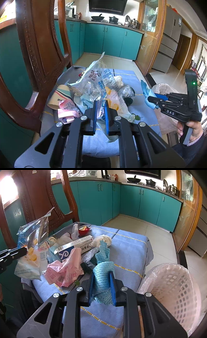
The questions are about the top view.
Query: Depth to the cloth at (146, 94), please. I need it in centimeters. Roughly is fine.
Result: approximately 22 centimeters
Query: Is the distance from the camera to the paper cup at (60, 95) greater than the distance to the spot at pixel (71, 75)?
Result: nope
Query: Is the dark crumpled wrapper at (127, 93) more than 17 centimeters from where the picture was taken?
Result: yep
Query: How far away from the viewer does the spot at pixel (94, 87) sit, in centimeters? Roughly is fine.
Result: approximately 14 centimeters
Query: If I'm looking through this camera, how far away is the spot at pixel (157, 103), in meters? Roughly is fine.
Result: approximately 0.17 meters
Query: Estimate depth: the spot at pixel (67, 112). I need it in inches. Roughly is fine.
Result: approximately 7 inches
